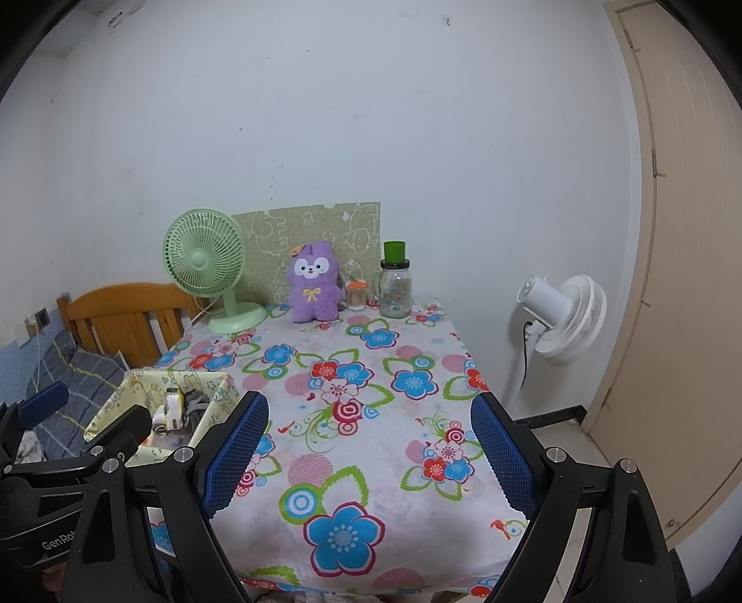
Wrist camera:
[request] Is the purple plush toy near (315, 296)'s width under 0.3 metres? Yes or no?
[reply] Yes
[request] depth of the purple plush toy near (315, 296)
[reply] Approx. 0.706 metres
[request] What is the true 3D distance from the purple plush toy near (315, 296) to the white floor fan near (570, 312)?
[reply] Approx. 0.707 metres
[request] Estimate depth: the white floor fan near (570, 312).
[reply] Approx. 0.664 metres
